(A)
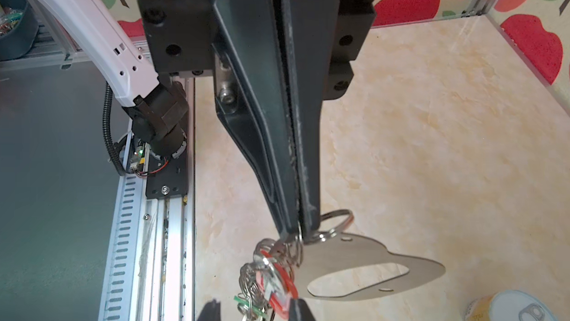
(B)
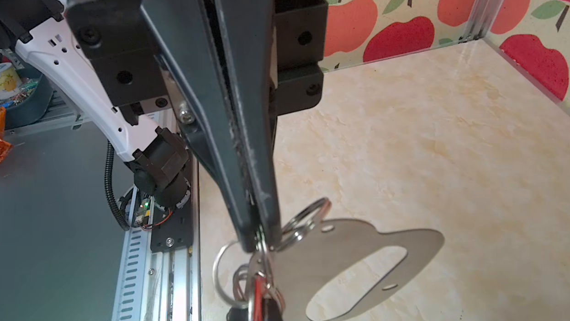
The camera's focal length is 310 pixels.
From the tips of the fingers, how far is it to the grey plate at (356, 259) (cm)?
4.3
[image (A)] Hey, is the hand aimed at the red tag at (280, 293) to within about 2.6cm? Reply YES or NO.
YES
